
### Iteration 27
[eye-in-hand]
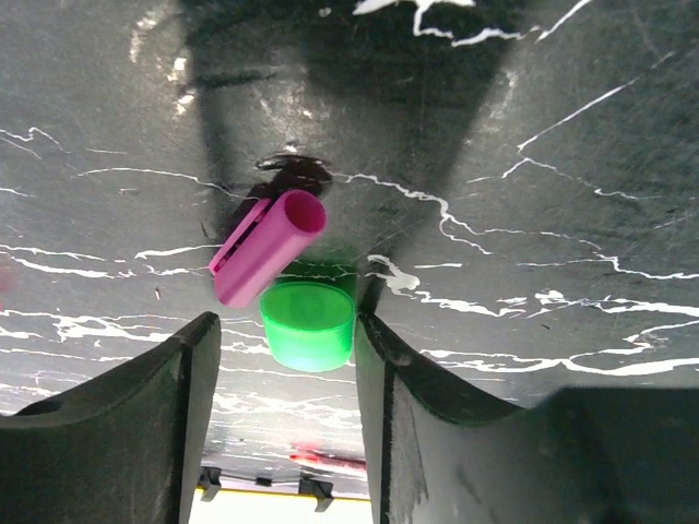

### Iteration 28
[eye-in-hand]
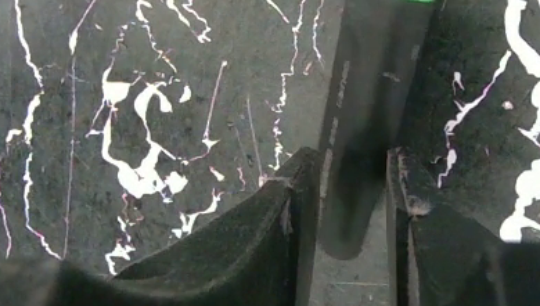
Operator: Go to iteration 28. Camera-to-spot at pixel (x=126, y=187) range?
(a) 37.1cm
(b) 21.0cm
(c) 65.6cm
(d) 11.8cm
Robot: (b)
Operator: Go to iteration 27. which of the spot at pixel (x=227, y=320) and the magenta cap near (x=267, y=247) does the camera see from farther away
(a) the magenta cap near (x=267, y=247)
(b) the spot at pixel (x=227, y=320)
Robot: (b)
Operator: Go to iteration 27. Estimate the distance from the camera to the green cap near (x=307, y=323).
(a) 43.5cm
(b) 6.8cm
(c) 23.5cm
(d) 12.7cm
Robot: (d)
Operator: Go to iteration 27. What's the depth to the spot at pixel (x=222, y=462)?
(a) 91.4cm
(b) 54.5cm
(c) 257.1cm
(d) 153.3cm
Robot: (b)
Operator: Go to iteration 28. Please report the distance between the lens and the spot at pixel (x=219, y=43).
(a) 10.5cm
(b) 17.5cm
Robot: (b)
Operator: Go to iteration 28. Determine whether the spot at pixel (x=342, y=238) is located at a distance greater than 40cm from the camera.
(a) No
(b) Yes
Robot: (a)
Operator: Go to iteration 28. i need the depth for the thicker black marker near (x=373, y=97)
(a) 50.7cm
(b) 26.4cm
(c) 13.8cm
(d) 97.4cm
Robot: (c)
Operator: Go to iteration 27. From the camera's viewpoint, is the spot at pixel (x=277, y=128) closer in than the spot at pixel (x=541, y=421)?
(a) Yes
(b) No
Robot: (b)
